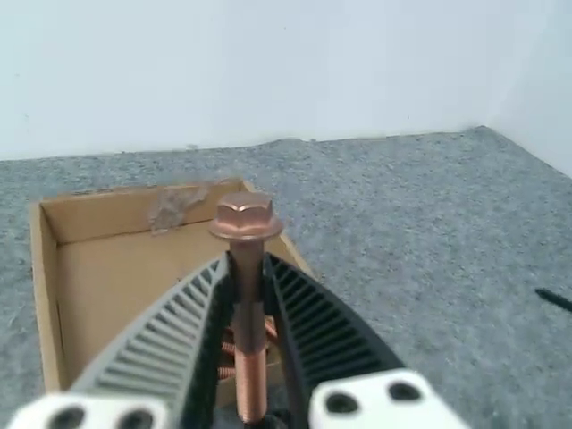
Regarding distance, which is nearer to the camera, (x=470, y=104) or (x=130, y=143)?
(x=130, y=143)

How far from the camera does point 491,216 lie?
0.46 metres

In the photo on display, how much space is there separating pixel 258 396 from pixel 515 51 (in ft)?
2.04

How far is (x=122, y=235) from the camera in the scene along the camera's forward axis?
0.32 meters

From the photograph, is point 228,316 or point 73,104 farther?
point 73,104

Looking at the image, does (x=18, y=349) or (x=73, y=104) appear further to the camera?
(x=73, y=104)

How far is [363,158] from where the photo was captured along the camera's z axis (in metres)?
0.51

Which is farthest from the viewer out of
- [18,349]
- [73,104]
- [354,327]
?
[73,104]

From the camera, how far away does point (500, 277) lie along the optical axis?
0.38 meters

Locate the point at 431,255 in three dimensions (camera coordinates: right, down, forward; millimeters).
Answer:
(142, 36, 391)

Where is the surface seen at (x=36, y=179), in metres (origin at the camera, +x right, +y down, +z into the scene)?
(-0.217, -0.034, 0.353)

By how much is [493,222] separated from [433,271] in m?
0.13

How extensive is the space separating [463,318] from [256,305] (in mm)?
270

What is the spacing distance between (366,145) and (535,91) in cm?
30.9

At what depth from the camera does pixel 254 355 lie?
0.13 m

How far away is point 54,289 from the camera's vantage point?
252mm

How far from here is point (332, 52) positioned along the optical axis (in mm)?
447

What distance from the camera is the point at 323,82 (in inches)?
18.38

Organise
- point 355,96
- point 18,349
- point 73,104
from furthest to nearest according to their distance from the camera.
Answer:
point 355,96 > point 73,104 > point 18,349

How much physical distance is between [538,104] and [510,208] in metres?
0.26

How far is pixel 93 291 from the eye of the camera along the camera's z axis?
0.907 ft

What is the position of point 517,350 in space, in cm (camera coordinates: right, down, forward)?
(18.3, 10.5, 31.9)

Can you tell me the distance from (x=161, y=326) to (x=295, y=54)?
1.284 feet
